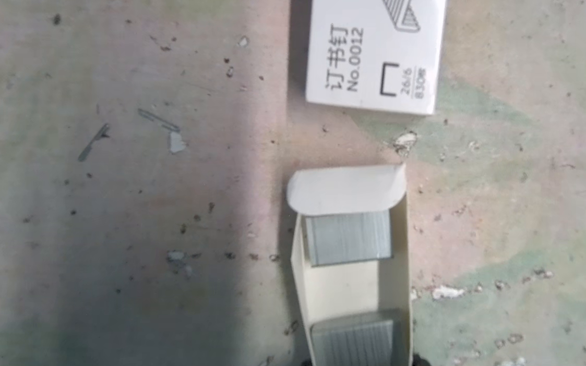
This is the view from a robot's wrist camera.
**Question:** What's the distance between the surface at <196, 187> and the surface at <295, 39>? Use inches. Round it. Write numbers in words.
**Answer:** two inches

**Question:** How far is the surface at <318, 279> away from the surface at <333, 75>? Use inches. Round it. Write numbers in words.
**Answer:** two inches

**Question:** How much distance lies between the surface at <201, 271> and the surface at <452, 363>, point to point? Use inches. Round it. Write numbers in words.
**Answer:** three inches

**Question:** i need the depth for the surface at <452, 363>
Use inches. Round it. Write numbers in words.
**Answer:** four inches

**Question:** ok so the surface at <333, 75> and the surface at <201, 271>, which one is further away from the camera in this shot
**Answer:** the surface at <201, 271>

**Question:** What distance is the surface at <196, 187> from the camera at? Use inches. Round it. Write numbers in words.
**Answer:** four inches

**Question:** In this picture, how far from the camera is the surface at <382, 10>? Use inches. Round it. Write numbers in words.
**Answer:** three inches

